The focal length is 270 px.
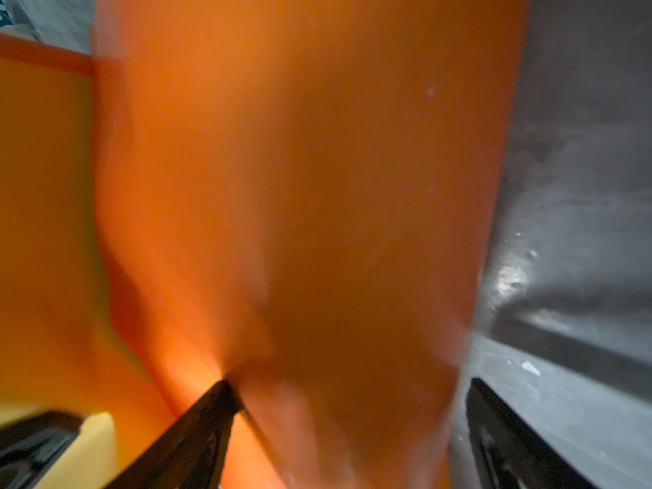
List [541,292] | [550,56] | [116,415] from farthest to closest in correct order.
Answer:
[116,415], [541,292], [550,56]

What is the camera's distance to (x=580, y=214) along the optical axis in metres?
0.070

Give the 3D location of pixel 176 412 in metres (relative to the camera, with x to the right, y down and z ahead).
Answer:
(-0.070, 0.074, 0.136)

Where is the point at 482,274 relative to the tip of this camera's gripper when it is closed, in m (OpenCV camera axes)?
(0.047, -0.039, -0.005)

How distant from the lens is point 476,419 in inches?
3.28

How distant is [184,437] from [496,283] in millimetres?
105

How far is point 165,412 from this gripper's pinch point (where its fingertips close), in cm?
9.8

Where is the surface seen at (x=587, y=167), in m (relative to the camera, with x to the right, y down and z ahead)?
(0.067, -0.018, 0.066)

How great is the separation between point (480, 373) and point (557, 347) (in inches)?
1.24

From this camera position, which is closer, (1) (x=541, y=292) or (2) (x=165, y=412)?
(1) (x=541, y=292)

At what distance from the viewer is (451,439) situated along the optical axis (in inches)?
5.30

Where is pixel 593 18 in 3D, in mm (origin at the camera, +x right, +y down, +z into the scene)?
(59, -47, 56)

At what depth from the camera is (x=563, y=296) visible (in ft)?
0.262

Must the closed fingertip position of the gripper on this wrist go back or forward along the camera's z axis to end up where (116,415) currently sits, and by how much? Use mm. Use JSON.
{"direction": "forward", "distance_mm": 37}

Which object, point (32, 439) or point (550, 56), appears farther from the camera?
point (32, 439)

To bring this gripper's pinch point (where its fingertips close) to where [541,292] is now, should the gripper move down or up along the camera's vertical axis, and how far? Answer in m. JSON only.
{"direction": "up", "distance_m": 0.034}

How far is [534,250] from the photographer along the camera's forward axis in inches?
3.16

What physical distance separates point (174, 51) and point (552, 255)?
110 mm

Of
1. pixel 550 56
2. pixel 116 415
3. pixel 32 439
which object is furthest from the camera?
pixel 116 415

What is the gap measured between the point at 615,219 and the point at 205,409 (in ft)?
0.410

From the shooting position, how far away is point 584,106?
6.2 cm

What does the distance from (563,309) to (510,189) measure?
3.9cm

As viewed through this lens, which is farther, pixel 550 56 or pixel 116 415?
pixel 116 415

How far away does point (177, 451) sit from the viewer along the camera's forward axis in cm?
7.5

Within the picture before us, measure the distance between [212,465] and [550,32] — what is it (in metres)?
0.150

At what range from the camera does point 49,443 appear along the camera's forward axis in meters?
0.108

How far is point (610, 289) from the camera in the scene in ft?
0.235
